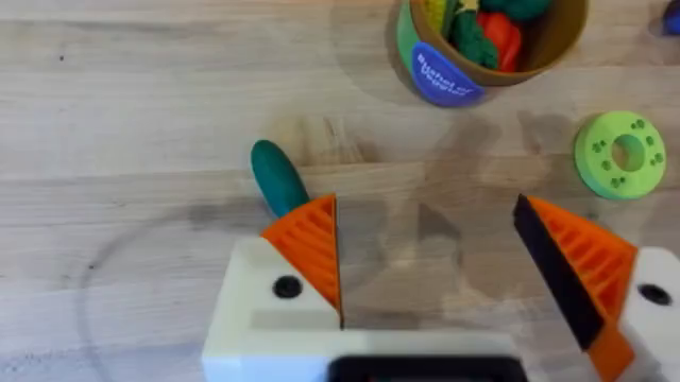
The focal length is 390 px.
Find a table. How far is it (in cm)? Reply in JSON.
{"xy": [126, 106], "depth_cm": 33.1}
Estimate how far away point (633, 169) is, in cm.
38.3
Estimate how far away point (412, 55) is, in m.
0.322
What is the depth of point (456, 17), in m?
0.307
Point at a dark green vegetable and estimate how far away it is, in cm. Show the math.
Position in the image: (278, 177)
Endpoints: (258, 184), (293, 166)
Size in the image = √((293 - 258)² + (184 - 166)²) = 39 px
Physical size ≈ 3.2 cm
Distance from the camera = focal length · physical size / size in the image = 390 · 3.2 / 39 = 32.0 cm
